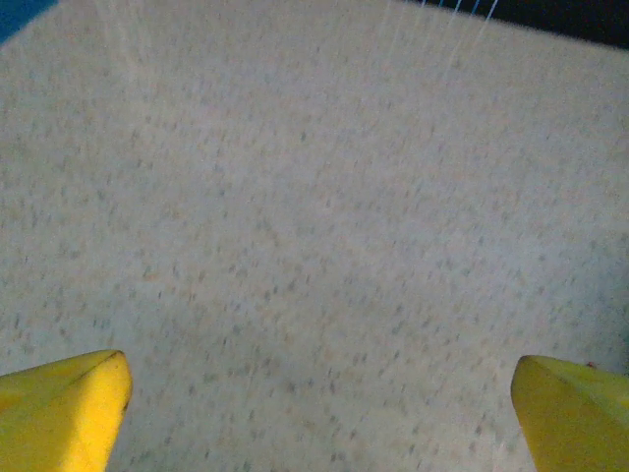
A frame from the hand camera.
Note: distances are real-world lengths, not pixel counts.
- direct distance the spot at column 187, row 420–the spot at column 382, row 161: 18 cm
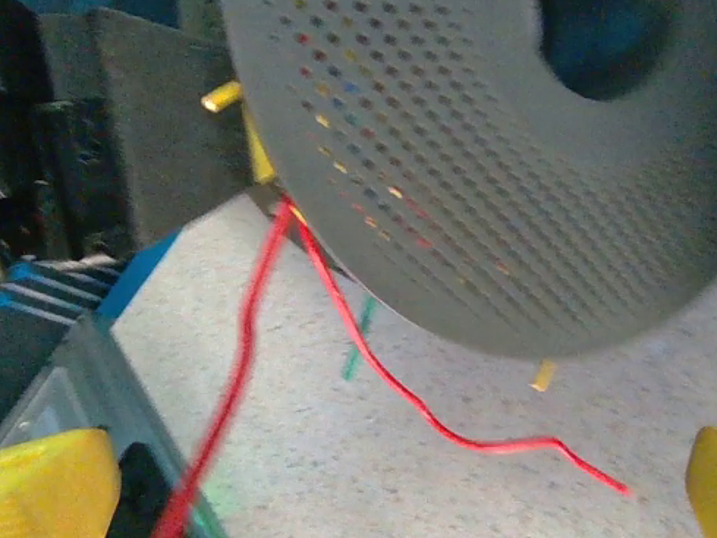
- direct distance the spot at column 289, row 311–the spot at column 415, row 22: 39 cm
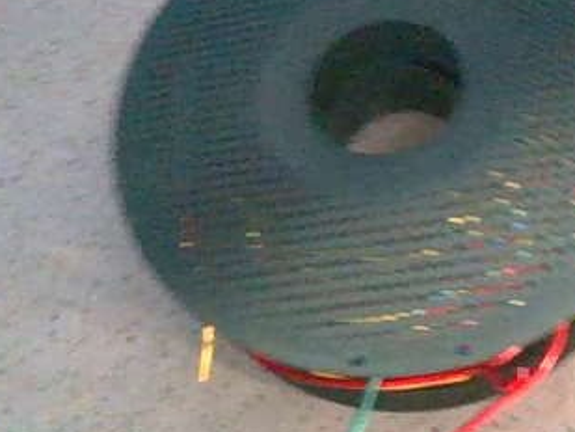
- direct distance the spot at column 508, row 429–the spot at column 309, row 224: 10 cm
